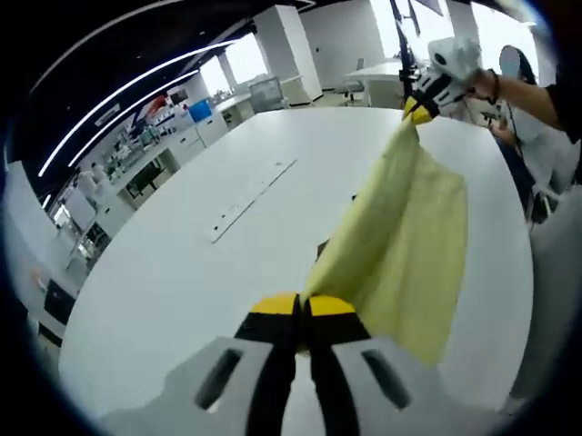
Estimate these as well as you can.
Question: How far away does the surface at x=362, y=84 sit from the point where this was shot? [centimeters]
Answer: approx. 238.3 centimeters

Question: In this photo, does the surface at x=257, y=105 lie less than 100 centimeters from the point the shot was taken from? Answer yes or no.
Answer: no

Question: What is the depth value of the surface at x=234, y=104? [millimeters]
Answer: approx. 2250 millimeters

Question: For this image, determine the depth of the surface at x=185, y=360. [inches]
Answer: approx. 7.4 inches

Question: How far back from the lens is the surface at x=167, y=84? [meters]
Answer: approx. 4.132 meters

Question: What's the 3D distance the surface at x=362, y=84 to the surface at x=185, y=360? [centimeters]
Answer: approx. 334.9 centimeters

